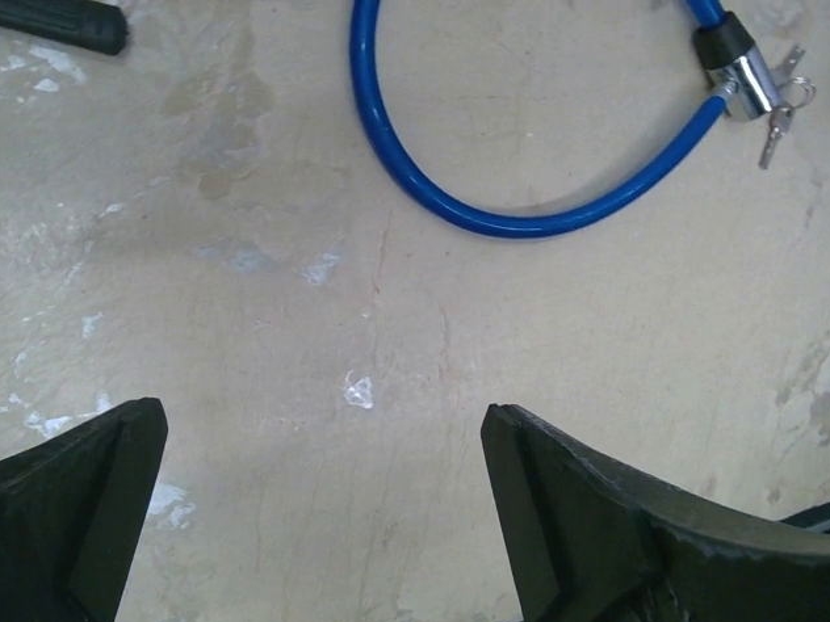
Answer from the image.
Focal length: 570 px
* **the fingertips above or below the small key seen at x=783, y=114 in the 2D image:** below
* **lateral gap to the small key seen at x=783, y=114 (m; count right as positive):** +0.281
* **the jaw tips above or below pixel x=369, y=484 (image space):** above
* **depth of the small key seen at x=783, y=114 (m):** 0.356
